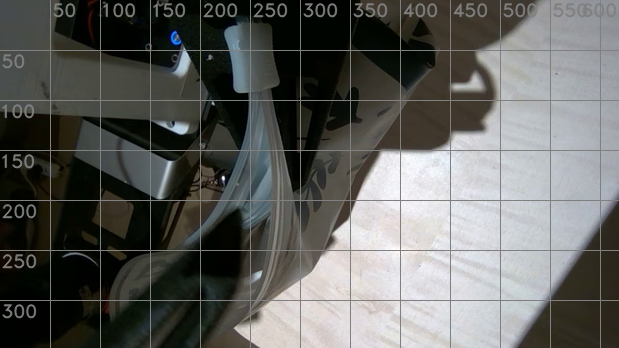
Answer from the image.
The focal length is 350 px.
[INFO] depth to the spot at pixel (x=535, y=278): 21.9 cm
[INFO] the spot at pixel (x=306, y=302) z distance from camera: 27.4 cm
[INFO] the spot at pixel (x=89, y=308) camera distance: 42.2 cm
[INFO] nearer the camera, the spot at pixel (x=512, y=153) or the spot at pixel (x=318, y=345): The spot at pixel (x=512, y=153)
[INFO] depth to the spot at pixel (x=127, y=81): 28.4 cm
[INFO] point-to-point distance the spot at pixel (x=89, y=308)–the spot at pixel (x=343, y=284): 34.6 cm
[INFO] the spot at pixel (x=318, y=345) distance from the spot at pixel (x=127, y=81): 26.6 cm
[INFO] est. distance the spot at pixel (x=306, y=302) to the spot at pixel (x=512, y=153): 18.3 cm
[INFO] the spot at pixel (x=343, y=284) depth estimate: 26.2 cm
